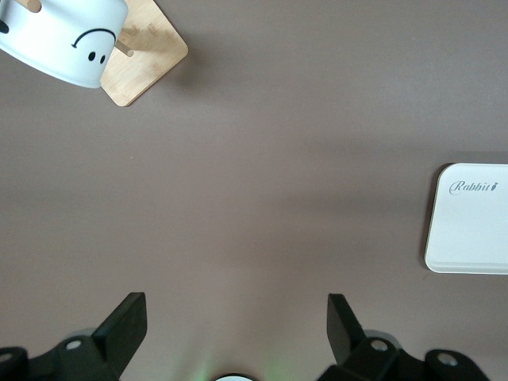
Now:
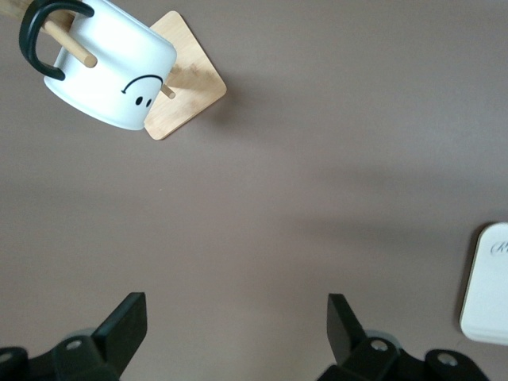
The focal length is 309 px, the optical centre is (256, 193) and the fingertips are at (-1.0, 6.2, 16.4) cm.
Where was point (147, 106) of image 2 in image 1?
[102, 62]
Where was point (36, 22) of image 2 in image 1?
out of view
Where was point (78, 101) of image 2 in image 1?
[27, 56]
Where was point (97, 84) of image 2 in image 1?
[45, 37]
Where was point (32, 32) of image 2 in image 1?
out of view
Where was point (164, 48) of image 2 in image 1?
[114, 2]
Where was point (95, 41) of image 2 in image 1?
out of view
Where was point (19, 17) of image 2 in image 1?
out of view
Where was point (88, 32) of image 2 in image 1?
out of view
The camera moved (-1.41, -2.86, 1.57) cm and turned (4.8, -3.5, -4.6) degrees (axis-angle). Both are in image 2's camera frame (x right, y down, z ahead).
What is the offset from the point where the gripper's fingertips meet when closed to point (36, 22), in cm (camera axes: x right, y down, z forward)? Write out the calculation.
Match in image 1: out of view, so can't triangulate
Depth ~ 22.4 cm
Right of the camera ~ -16.1 cm
Down from the camera ~ -12.6 cm
From the fingertips = (right, down, depth) - fingertips = (-16.1, -12.6, 22.4) - (-1.0, 6.2, 16.4) = (-15.1, -18.8, 6.0) cm
Would the fingertips close on that exact spot? no
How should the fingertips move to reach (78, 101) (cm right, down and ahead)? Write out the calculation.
Match in image 1: (27, 56)
Lens distortion: small
Corrected for the turn = (27, 56) rotated by (-4.8, 3.5, 4.6) degrees = (72, 75)
Parallax in y = 75 - 101 = -26 px
Pixels from centre = 75 - 193 = -118 px
Depth = (focal length * move down - pixels from centre * move ahead) / parallax = (309 * (-2.86) - (-118) * 1.57) / (-26) = (-883.74 - (-185.26)) / (-26) = -698.48 / (-26) = 26.9 cm
Right of the camera ~ -15.7 cm
Down from the camera ~ -8.1 cm
From the fingertips = (right, down, depth) - fingertips = (-15.7, -8.1, 26.9) - (-1.0, 6.2, 16.4) = (-14.7, -14.3, 10.5) cm
Would the fingertips close on that exact spot? no
